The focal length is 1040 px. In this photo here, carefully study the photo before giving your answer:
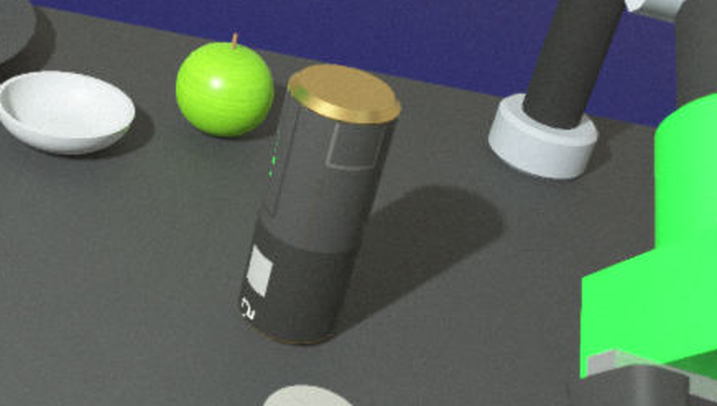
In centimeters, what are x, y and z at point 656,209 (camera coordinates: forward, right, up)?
(32.7, 9.2, -0.2)

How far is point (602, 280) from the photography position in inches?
12.31

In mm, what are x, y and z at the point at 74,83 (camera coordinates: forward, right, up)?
(655, -182, 77)

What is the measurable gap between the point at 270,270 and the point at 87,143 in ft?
0.542

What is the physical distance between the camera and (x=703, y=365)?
0.278 meters

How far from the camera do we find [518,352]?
0.562 metres

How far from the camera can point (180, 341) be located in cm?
50.3

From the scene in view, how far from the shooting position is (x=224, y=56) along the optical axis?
2.132ft

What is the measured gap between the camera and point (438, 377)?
528mm

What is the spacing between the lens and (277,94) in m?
0.753

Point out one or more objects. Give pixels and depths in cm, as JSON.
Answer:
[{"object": "can", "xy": [316, 201], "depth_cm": 47.3}, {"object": "bowl", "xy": [63, 112], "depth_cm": 64.9}]

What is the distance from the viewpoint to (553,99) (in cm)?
72.3
